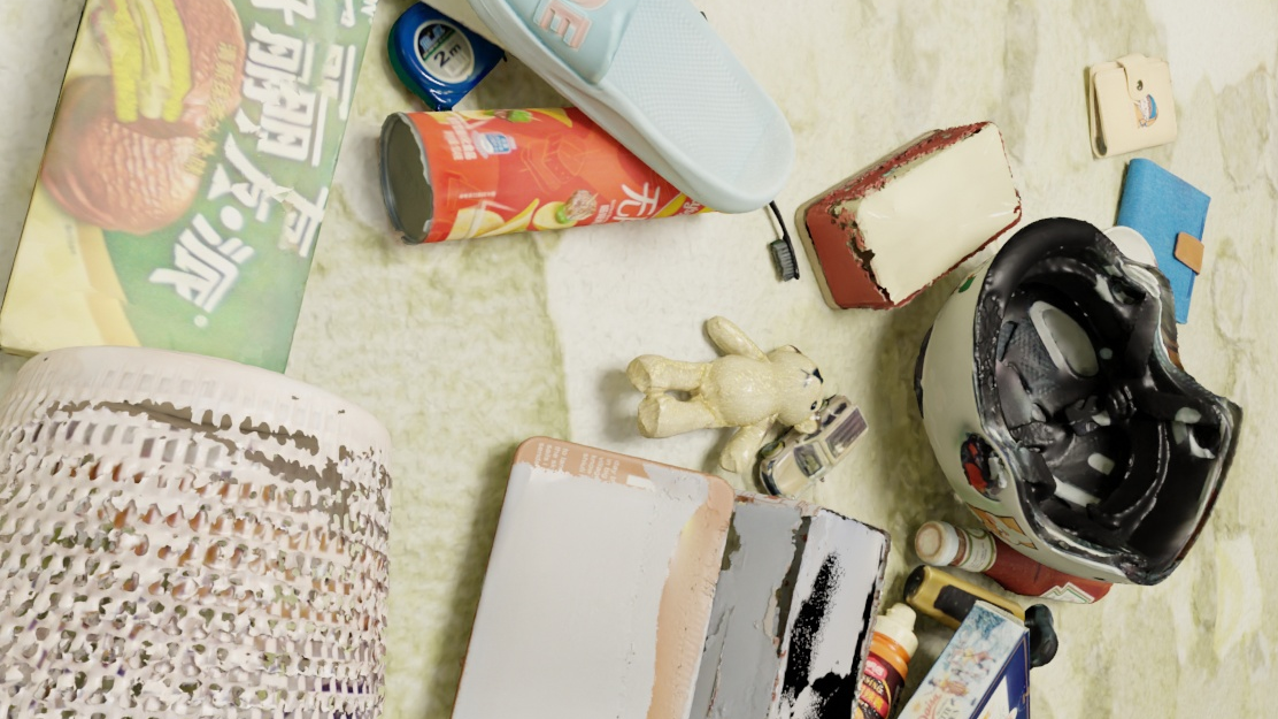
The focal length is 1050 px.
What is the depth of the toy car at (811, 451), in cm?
74.0
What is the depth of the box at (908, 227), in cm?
76.4
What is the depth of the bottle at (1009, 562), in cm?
85.6
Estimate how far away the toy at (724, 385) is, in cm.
67.6
